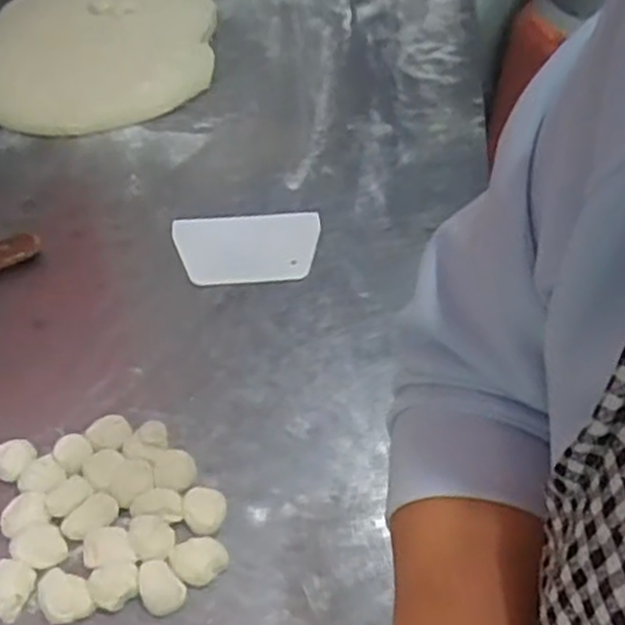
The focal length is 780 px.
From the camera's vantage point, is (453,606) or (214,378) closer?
(453,606)

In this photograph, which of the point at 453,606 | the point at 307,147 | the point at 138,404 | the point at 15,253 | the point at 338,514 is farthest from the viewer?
the point at 307,147

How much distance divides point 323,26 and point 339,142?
1.021 feet

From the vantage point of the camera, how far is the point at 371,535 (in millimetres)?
565

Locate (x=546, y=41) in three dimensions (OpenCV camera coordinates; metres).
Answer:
(0.637, -0.739, 2.219)

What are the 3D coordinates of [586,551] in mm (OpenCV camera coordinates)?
(85, 75, 246)

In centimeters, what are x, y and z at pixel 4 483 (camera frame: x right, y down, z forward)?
(-24.1, 13.4, 59.1)

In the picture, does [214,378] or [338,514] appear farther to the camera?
[214,378]

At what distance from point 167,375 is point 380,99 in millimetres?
534

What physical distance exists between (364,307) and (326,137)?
0.998ft

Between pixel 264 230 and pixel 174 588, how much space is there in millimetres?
420

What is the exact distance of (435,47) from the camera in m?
1.14

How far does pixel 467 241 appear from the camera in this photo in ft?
1.15

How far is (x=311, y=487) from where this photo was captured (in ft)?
1.98

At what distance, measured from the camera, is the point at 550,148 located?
28.9cm

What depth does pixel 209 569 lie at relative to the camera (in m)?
0.54

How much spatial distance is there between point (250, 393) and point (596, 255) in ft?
1.46

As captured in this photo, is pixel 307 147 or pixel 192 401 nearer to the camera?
pixel 192 401

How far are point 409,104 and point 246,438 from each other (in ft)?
1.87

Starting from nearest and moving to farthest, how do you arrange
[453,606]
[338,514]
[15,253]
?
[453,606]
[338,514]
[15,253]

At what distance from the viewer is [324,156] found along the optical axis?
0.94 meters

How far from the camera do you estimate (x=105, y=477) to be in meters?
0.58

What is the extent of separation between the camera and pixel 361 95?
1032 millimetres
